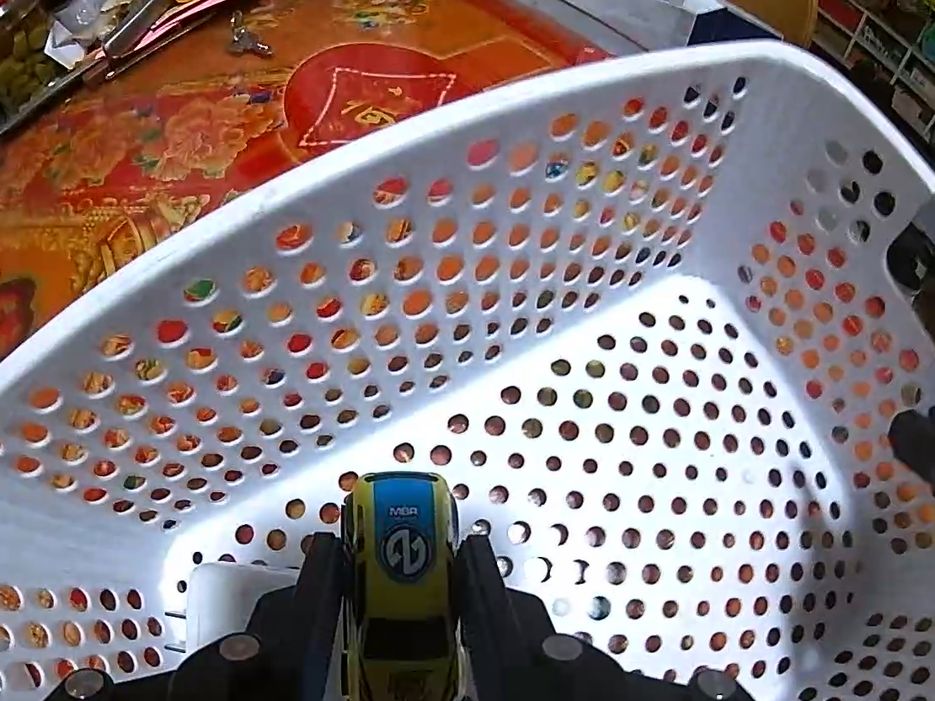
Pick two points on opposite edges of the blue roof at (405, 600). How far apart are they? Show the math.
True span ≈ 2.0 cm
Edge pixels: (353, 600), (450, 600)
Span in pixels = 450 − 353 = 97 px
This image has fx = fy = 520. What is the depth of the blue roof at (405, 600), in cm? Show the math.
Depth = focal length × true span ÷ span in pixels = 520 × 2.0 ÷ 97 = 10.7 cm
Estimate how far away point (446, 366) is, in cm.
19.3
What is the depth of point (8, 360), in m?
0.100
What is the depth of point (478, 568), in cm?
10.1
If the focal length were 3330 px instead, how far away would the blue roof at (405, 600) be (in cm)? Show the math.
Depth = focal length × true span ÷ span in pixels = 3330 × 2.0 ÷ 97 = 68.7 cm
